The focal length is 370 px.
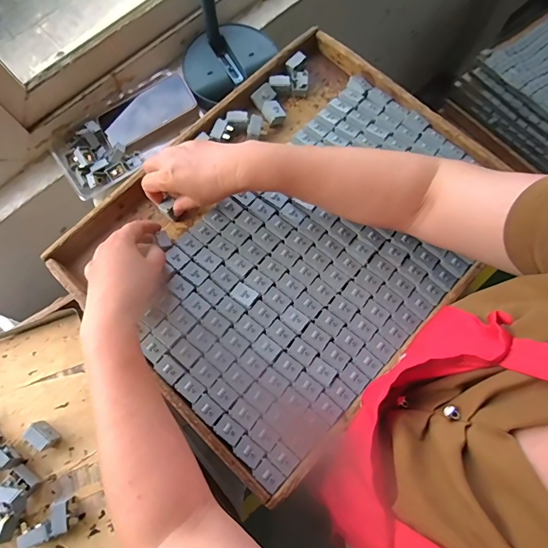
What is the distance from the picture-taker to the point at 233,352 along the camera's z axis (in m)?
0.423

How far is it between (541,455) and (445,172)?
0.259 m

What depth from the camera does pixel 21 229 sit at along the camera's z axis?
627 millimetres

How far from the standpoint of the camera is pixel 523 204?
0.289 metres

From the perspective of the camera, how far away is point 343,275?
44.4 cm

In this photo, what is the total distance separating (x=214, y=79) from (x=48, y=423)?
0.561 m

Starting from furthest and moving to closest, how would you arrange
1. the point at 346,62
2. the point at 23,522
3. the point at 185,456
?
the point at 346,62 > the point at 23,522 > the point at 185,456

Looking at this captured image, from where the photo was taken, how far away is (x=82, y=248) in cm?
47.2

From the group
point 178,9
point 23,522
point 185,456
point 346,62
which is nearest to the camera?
point 185,456

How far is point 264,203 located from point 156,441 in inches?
11.56

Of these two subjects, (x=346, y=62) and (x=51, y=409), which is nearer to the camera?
(x=51, y=409)

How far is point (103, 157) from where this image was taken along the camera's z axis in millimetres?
590

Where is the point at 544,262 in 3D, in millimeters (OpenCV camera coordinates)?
(200, -9, 272)

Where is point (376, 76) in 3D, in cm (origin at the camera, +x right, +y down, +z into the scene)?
(14.3, -27.5, 51.3)

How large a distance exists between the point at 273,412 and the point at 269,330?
91 mm

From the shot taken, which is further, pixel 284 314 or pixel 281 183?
pixel 284 314

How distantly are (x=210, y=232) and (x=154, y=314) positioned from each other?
0.396 ft

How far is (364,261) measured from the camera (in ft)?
1.465

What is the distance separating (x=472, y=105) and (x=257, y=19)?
79.9 cm

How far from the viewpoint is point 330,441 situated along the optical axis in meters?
0.395

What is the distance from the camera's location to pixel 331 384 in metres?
0.413

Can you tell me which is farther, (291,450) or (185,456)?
(291,450)

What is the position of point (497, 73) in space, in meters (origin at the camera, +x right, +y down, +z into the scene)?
(0.623, -0.558, 1.023)
